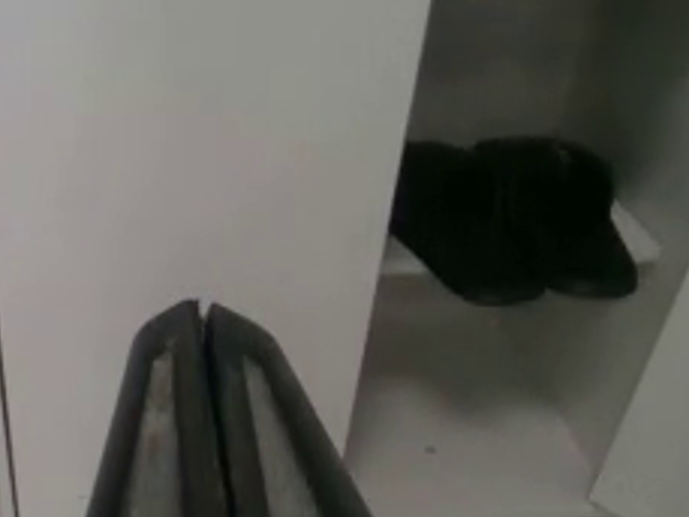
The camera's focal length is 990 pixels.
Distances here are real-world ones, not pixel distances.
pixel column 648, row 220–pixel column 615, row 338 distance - 9.6 centimetres
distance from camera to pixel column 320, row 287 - 61.6 centimetres
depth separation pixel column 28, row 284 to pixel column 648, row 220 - 22.3 centimetres
